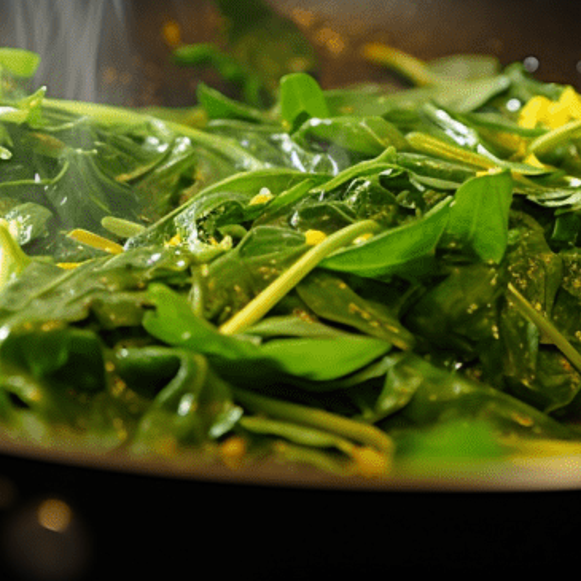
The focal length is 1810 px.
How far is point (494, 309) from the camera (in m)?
0.321
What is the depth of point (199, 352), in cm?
28.8
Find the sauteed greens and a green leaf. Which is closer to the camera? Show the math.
Sauteed greens: at (247, 257), depth ~ 32.2 cm
Green leaf: at (253, 352), depth ~ 28.8 cm
Depths: 28.8 < 32.2
Closer: green leaf
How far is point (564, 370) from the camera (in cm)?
32.3
